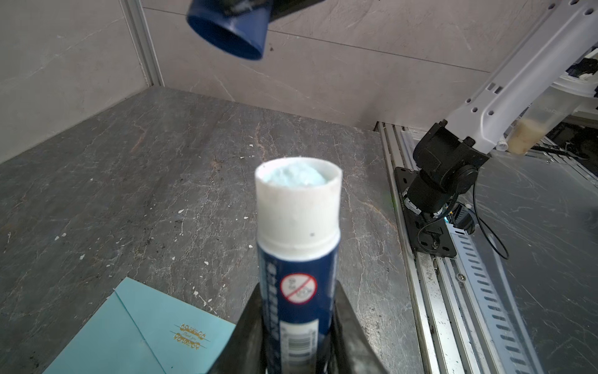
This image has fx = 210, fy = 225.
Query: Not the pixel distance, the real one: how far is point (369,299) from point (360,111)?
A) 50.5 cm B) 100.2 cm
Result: A
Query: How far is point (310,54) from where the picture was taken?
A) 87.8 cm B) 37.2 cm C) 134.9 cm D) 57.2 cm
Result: D
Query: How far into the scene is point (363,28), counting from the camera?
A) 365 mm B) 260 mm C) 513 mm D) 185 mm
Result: C
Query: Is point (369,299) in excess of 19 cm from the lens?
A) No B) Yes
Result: B
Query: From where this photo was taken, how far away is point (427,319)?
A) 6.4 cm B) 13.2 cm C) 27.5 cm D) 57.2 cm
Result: C
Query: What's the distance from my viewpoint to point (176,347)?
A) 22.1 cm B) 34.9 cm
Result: A
